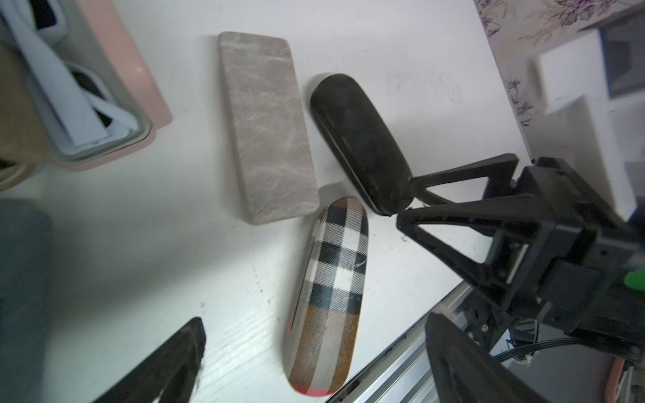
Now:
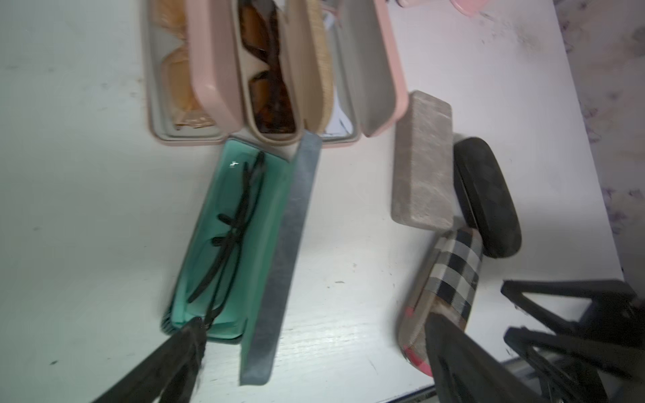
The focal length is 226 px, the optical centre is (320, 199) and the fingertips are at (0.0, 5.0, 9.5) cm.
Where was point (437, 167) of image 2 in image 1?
[280, 136]
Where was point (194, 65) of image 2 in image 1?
out of view
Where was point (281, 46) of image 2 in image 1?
out of view
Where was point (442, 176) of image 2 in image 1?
[291, 145]
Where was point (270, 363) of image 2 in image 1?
out of view
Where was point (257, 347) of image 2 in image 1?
out of view
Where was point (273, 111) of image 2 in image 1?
out of view
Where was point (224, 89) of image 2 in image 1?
out of view
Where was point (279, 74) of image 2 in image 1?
out of view
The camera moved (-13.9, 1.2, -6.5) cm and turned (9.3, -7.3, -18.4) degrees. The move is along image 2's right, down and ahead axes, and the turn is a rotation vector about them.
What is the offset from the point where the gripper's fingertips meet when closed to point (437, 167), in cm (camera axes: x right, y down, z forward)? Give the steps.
Same point in image 1: (280, 136)
Lens distortion: small
With the camera's turn undone = (280, 136) rotated by (-9.3, 7.3, 18.4) degrees = (325, 170)
Parallax in x = 325 - 437 = -112 px
Pixels from centre = 325 - 320 = 5 px
Depth = (focal length * move right - pixels from centre * move ahead) / parallax = (226 * (-13.9) - 5 * (-6.5)) / (-112) = (-3141.4 - (-32.5)) / (-112) = -3108.9 / (-112) = 27.8 cm
Right of the camera ~ 14.5 cm
Down from the camera ~ -3.6 cm
From the fingertips = (right, down, depth) - fingertips = (14.5, -3.6, 27.8) - (0.0, 5.0, 9.5) = (14.5, -8.6, 18.3) cm
Would the fingertips close on that exact spot? no
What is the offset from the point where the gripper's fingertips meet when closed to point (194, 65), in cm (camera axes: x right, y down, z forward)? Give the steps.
Same point in image 1: out of view, so can't triangulate
Depth ~ 15.0 cm
Right of the camera ~ -8.3 cm
Down from the camera ~ -8.3 cm
From the fingertips = (right, down, depth) - fingertips = (-8.3, -8.3, 15.0) - (0.0, 5.0, 9.5) = (-8.3, -13.3, 5.5) cm
Would the fingertips close on that exact spot? no
